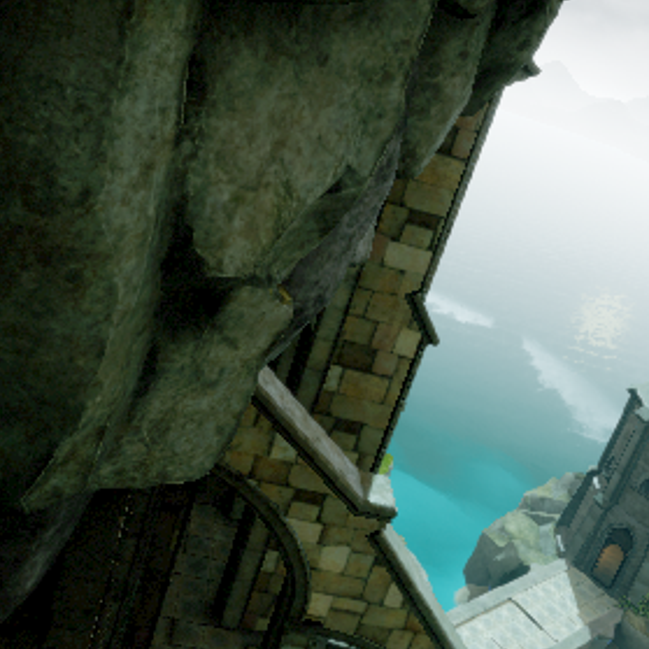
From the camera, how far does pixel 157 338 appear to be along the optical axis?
20.2 ft

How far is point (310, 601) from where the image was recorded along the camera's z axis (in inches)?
576

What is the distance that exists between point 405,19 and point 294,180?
1576mm

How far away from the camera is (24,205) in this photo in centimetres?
445

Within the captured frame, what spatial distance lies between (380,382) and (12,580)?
10.8 metres

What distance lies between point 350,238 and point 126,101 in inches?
175

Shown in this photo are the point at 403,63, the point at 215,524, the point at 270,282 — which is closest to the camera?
the point at 403,63

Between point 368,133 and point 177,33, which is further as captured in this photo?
point 368,133

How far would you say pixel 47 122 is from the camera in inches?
167

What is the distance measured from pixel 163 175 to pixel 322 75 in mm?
1530

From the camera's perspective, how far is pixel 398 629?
15.1 meters

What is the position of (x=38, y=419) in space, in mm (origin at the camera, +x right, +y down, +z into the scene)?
(-2170, 701, 5769)

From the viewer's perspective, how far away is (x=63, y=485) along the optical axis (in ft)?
20.5

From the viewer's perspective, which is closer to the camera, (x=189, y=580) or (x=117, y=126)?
(x=117, y=126)

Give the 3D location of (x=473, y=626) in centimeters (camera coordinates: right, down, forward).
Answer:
(682, 1361, 3550)

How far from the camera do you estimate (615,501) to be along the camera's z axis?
1593 inches

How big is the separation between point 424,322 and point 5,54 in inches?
537

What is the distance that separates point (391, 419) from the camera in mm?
18026

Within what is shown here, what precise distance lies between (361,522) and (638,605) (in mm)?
31785

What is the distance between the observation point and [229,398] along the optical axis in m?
7.04

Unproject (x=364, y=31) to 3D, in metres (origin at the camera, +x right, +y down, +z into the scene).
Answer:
(0.31, -2.28, 5.58)

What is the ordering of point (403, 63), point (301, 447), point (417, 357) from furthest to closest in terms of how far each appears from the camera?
point (417, 357)
point (301, 447)
point (403, 63)

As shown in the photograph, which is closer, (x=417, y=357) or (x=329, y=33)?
(x=329, y=33)
